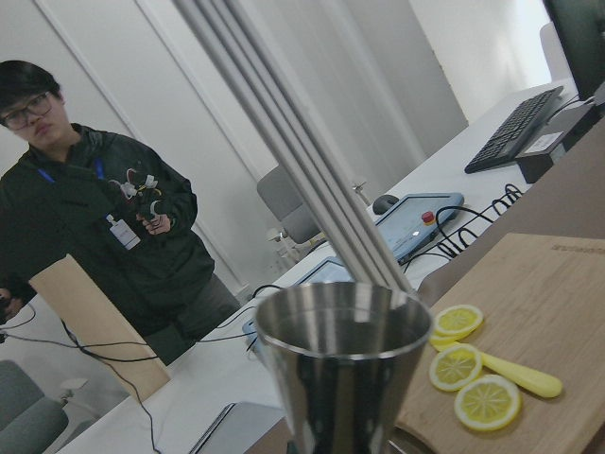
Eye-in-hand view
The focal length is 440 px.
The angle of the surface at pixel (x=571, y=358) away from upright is 89 degrees.
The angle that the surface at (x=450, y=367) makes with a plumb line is 83 degrees.
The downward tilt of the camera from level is 15 degrees.
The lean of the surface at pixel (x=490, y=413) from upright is 87 degrees.
